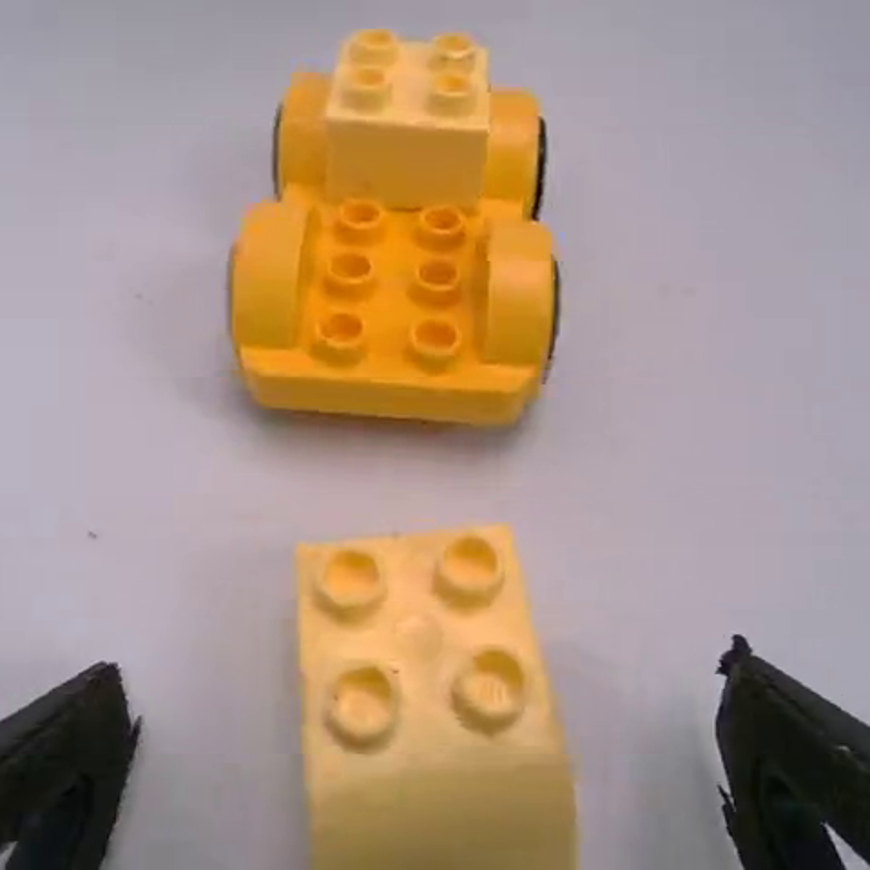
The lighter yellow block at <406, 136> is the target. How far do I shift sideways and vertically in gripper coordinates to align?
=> 0.3 centimeters left, then 6.6 centimeters up
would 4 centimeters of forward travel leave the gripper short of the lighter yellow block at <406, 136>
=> Yes
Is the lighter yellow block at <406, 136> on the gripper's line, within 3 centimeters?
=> No
